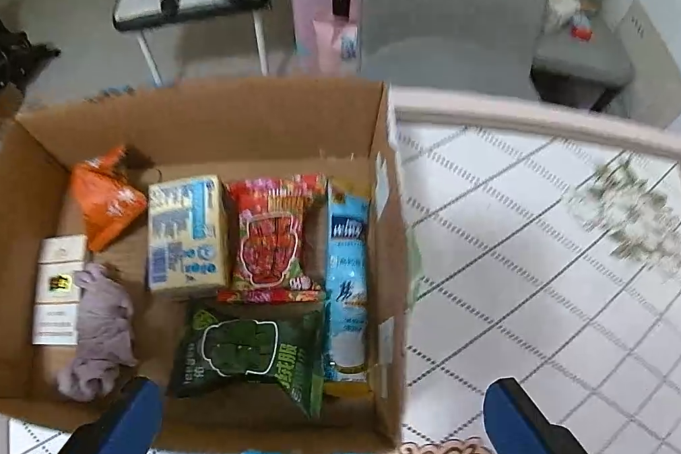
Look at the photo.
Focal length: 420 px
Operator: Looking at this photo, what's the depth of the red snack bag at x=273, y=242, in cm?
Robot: 33
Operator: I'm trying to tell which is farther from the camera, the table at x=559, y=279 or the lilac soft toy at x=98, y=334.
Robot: table
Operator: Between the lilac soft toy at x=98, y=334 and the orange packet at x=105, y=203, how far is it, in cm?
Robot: 11
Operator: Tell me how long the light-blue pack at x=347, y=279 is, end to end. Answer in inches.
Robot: 6
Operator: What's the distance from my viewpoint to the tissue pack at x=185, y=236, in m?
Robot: 0.32
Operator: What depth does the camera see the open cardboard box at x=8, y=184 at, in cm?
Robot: 30
